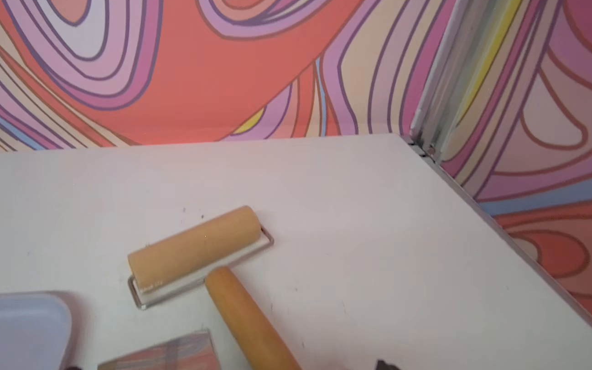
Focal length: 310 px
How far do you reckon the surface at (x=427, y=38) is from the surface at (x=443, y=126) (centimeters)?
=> About 11 cm.
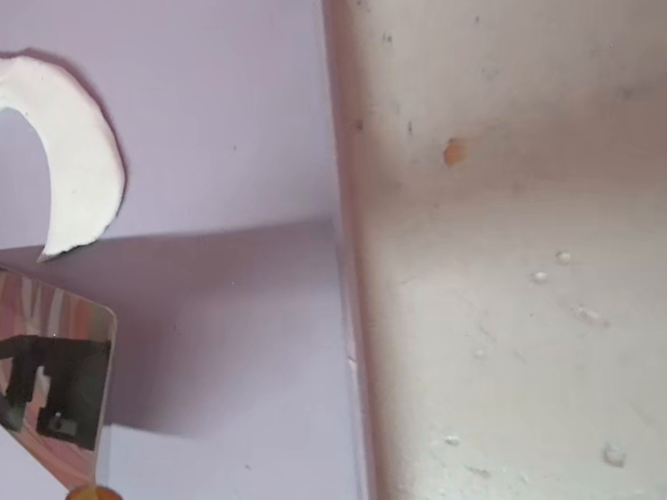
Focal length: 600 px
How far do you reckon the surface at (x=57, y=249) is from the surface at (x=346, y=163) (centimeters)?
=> About 13 cm.
